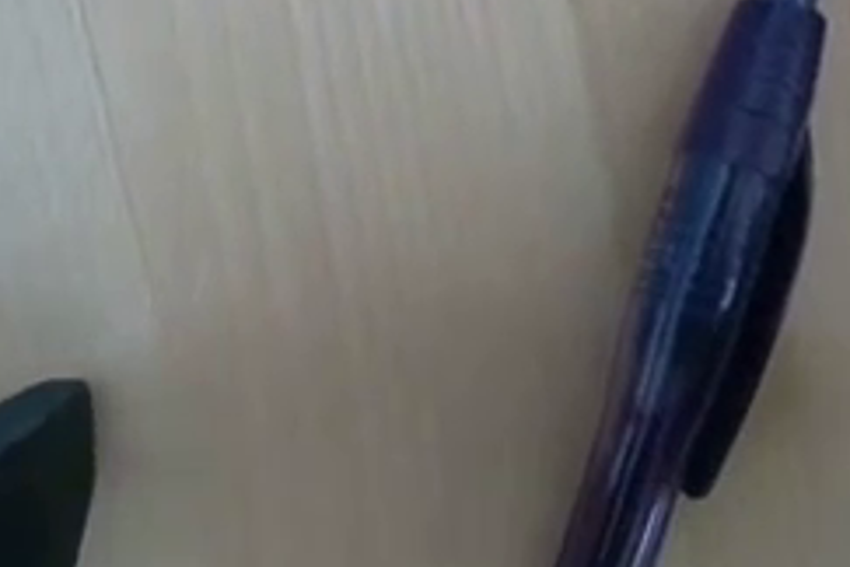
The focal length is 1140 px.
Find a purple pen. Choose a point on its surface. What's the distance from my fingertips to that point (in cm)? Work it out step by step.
Where the fingertips would meet: at (500, 440), depth ≈ 11.0 cm
Purple pen: at (683, 351), depth ≈ 10.5 cm
Ahead = object depth − fingertip depth = 10.5 − 11.0 = -0.5 cm
Right of the fingertips ≈ 1.7 cm
Down from the fingertips ≈ -0.9 cm
Distance = √(ahead² + right² + down²) = √((-0.5)² + 1.7² + (-0.9)²) = 2.0 cm
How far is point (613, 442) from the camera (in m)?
0.108
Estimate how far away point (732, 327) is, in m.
0.106
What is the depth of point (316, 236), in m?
0.109
